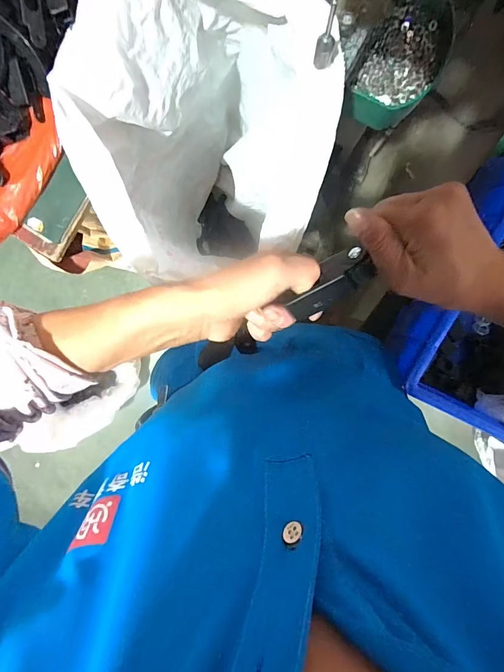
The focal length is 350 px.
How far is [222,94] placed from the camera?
26.75 inches

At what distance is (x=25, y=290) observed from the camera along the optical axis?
118.5 centimetres

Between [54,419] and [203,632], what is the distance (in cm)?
112.2

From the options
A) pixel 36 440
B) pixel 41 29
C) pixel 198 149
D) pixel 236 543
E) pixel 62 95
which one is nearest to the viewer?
pixel 236 543

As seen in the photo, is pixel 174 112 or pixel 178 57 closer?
pixel 178 57

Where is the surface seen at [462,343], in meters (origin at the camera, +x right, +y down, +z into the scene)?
(0.302, 0.010, 0.504)

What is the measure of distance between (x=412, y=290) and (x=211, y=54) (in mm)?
499

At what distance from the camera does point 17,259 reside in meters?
1.140

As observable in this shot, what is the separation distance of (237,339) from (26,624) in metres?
0.251

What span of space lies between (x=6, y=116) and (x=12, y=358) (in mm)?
397

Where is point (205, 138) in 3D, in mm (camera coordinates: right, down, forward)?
(-100, -424, 763)

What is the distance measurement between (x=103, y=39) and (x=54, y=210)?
23.5 centimetres

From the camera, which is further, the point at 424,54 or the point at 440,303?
the point at 424,54

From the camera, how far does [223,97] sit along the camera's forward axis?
2.295ft

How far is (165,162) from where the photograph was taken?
69.9 centimetres

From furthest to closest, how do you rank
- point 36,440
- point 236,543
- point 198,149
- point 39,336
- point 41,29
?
point 36,440, point 198,149, point 41,29, point 39,336, point 236,543

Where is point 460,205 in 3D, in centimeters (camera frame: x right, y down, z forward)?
(13.2, -8.3, 22.2)

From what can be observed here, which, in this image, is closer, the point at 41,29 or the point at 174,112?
the point at 41,29

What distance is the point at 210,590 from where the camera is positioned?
0.464 ft

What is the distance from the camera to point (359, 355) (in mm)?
392

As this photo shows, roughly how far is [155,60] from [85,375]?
40.2 centimetres

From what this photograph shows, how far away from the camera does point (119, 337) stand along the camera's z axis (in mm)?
265

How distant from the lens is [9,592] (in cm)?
16.1
